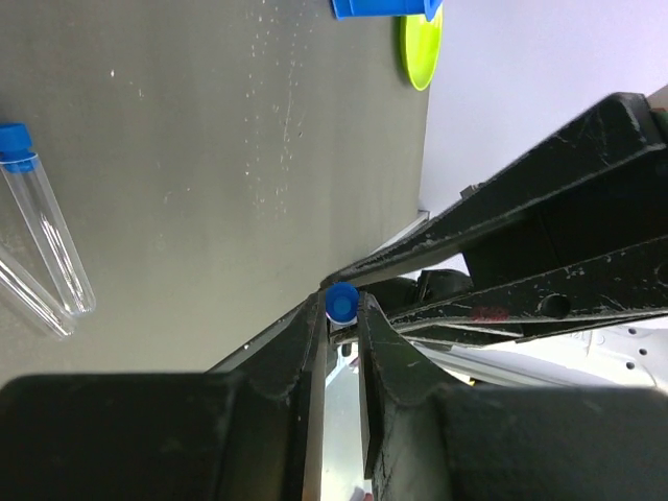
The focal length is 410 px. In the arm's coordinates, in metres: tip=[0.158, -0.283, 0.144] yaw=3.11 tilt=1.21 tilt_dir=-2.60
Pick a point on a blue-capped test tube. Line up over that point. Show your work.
Blue-capped test tube: at (24, 172)
Where the gripper would land: (106, 254)
Error right in the picture ≈ -0.028 m
Error up in the picture ≈ 0.045 m
Picture right, in the arm's axes = (cos(yaw), sin(yaw)) = (cos(3.11), sin(3.11)) = (-1.000, 0.032)
Picture up, in the arm's axes = (-sin(yaw), cos(yaw)) = (-0.032, -1.000)
Move = error right · picture right + error up · picture up = -0.028 · (-1.000, 0.032) + 0.045 · (-0.032, -1.000) = (0.027, -0.046) m
New position = tip + move = (0.158, -0.283) + (0.027, -0.046) = (0.185, -0.329) m
Distance to move = √(0.027² + (-0.046)²) = 0.053 m
Already lined up (within 0.02 m)? 0.053 ≥ 0.02, so no
